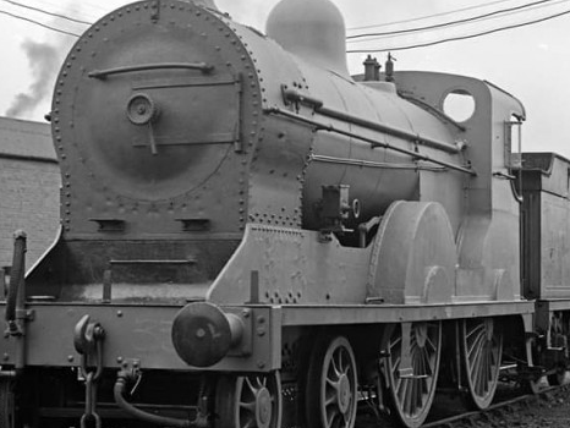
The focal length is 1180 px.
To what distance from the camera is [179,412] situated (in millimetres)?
8006

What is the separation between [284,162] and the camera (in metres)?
8.54

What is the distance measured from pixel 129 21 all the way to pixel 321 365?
9.44 ft

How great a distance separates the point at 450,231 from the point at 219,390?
4.12 metres

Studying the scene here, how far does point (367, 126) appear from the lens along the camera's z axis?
33.0 ft

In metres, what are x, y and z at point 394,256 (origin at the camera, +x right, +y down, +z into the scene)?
(0.92, 0.36, 9.99)

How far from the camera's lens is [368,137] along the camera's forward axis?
399 inches

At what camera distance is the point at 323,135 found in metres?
9.22

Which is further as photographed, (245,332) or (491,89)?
(491,89)

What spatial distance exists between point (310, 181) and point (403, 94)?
3680 mm

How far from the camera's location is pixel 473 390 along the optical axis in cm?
1203

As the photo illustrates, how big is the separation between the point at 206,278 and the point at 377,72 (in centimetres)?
456

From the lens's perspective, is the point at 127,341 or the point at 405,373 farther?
the point at 405,373

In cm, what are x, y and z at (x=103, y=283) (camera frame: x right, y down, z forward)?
(-127, 48, 830)

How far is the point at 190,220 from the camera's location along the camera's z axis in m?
8.32

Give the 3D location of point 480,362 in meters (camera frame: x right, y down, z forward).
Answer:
(2.04, 1.55, 12.38)

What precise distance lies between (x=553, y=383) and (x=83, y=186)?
30.1 feet

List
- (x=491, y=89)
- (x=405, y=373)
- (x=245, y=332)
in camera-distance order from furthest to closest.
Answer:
(x=491, y=89) > (x=405, y=373) > (x=245, y=332)

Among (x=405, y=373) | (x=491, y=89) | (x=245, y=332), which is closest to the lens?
(x=245, y=332)

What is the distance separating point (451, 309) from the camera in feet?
35.3

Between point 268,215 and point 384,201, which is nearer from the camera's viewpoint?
point 268,215

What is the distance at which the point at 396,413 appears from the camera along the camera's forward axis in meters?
10.2

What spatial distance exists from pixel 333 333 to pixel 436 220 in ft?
7.32
